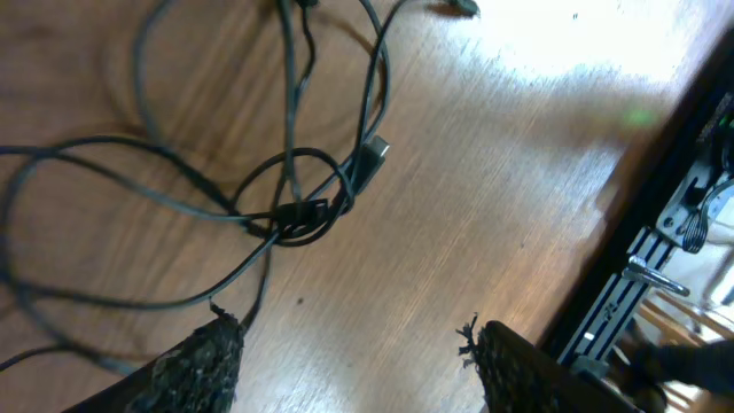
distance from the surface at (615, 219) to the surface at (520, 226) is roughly 105 millimeters
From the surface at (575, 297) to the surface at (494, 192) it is 148 millimeters.
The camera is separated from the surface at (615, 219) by 334 millimeters.
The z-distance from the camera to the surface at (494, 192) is 285 millimeters.
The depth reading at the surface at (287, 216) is 210 millimeters.
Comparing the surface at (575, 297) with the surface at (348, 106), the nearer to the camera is the surface at (348, 106).
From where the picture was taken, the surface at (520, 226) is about 302 millimeters away.
